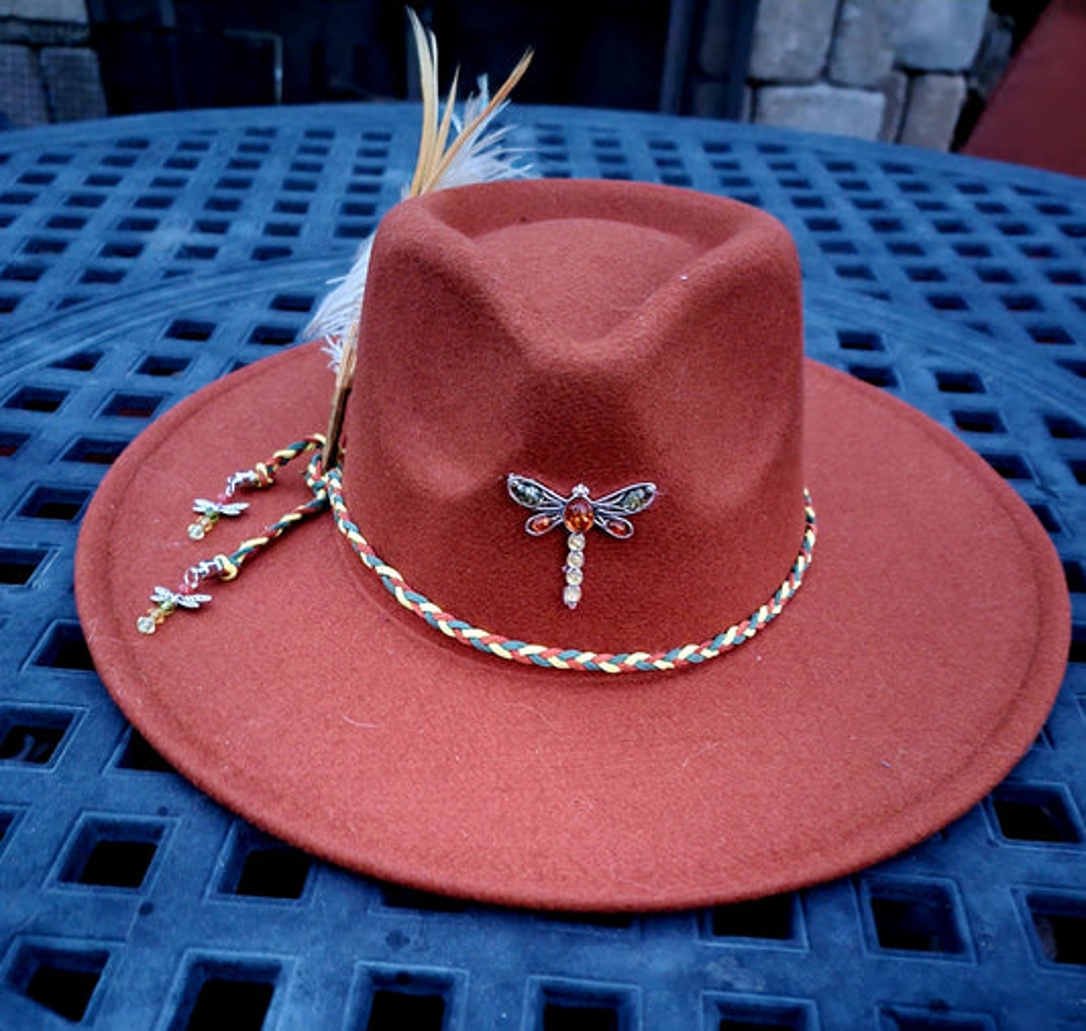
which of the tan feather at (420, 184) and the rust colored fedora hat does the camera see from farther away
(A) the rust colored fedora hat
(B) the tan feather
B
Compute the depth of the point at (820, 485) in camera coordinates.
(A) 0.10 m
(B) 0.18 m
(C) 0.33 m
(D) 0.60 m
D
Tell me the distance from the camera to the multicolored braided cord at (432, 612).
(A) 0.82 m
(B) 0.51 m
B
Quick sanity check: the point at (732, 809) more than 0.75 m out from the camera?
(A) No
(B) Yes
A
